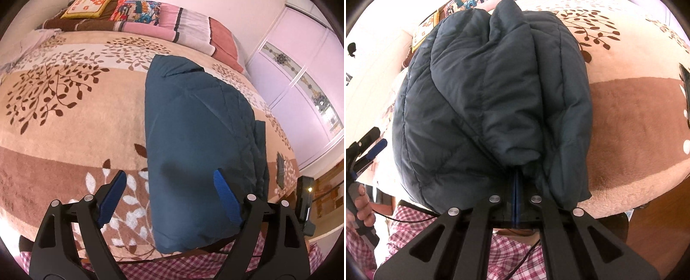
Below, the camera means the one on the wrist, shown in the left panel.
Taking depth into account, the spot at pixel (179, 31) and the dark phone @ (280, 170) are 113.6 centimetres apart.
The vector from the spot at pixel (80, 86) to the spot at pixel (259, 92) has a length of 197.7 centimetres.
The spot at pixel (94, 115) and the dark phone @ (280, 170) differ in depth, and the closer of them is the spot at pixel (94, 115).
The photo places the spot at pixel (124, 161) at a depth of 21.9 centimetres.
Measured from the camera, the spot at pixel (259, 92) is 145.9 centimetres away.
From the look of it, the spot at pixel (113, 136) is 23.6 centimetres from the camera.
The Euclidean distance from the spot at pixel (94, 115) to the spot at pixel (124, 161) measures 12.3 centimetres.
